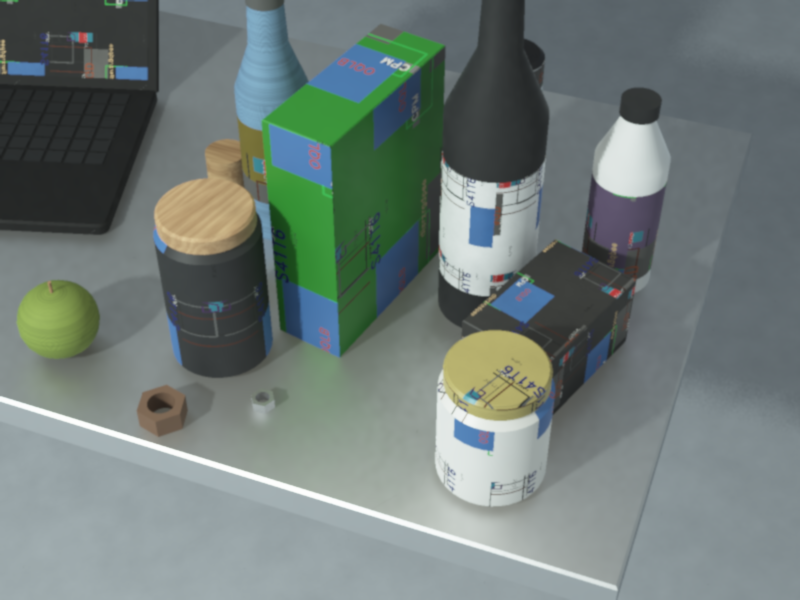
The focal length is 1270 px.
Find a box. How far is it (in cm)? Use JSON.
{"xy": [355, 185], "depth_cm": 90.1}
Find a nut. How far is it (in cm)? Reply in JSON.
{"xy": [158, 402], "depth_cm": 94.4}
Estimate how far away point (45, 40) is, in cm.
123.2
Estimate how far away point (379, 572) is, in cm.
166.9
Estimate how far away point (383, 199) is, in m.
0.95
